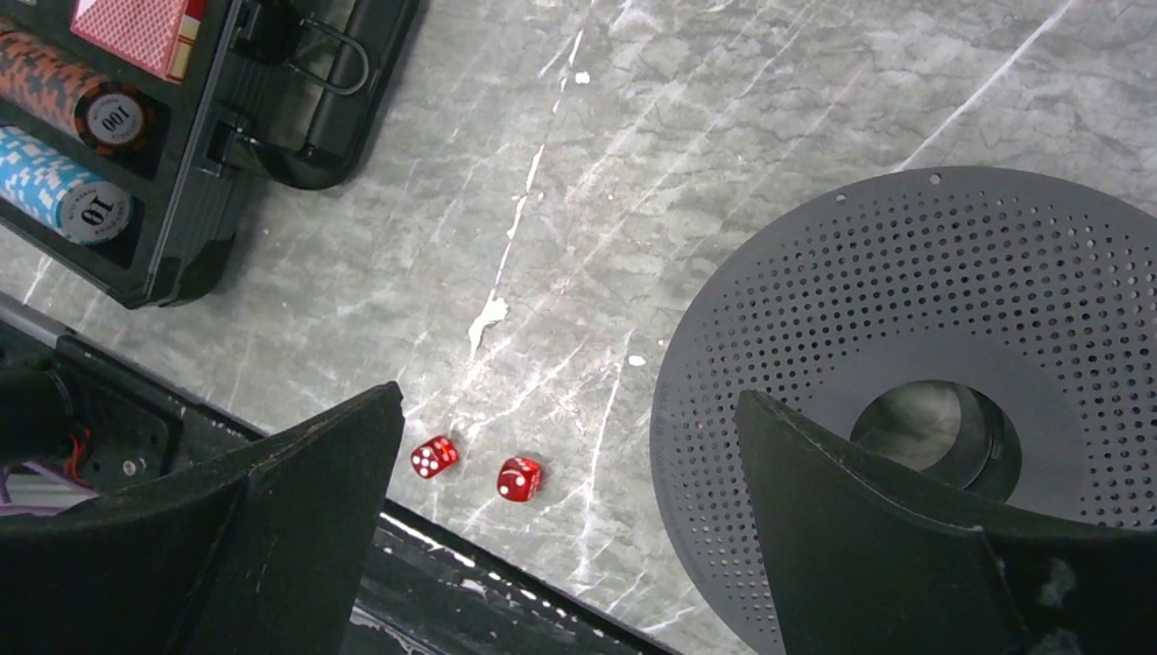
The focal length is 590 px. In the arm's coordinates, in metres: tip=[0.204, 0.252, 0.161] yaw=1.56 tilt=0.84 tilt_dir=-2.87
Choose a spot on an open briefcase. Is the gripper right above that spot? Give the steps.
Open briefcase: pixel (321, 143)
Spot straight below the gripper: (669, 342)
Offset right in the image ≈ -0.181 m
Offset up in the image ≈ 0.102 m
Image right, in the arm's axes = (cos(yaw), sin(yaw)) = (cos(1.56), sin(1.56)) = (0.011, 1.000)
Image up, in the arm's axes = (-sin(yaw), cos(yaw)) = (-1.000, 0.011)
Move = offset right * image right + offset up * image up = -0.181 * (0.011, 1.000) + 0.102 * (-1.000, 0.011) = (-0.104, -0.180) m
Target = tip + move = (0.204, 0.252) + (-0.104, -0.180) = (0.100, 0.072) m
Length of the move = sqrt((-0.104)^2 + (-0.180)^2) = 0.208 m
Lined up (within 0.02 m)? 0.208 >= 0.02, so no
